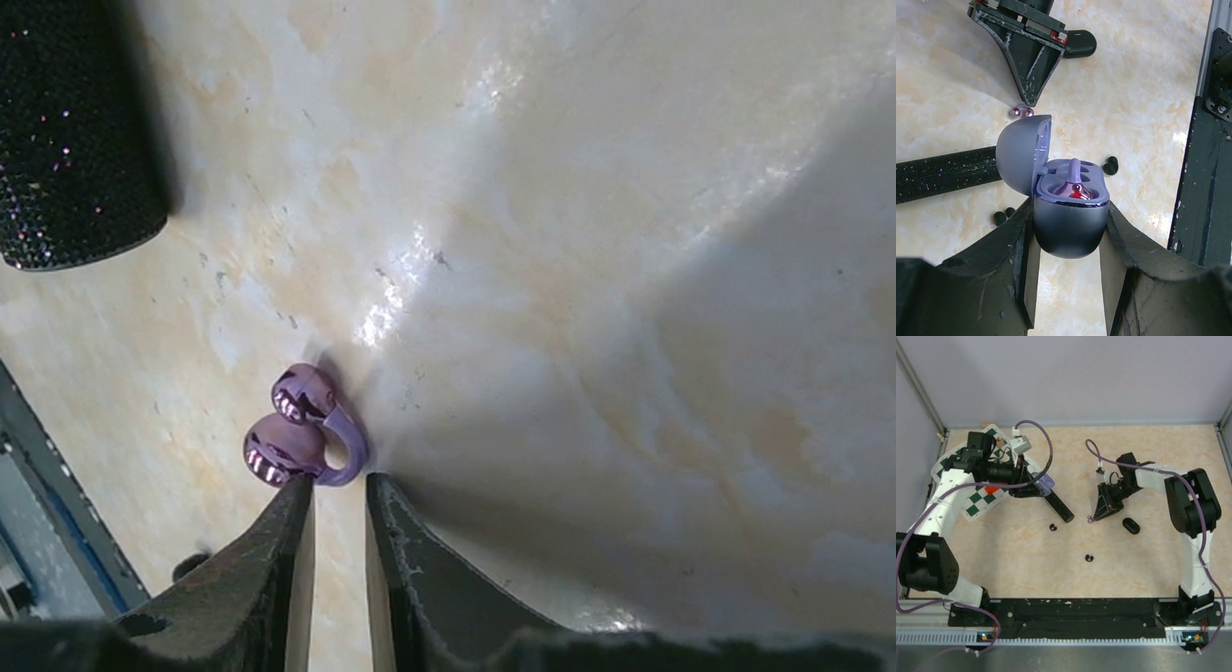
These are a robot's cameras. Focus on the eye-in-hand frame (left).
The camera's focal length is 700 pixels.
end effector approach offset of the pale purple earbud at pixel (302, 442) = 0.006 meters.
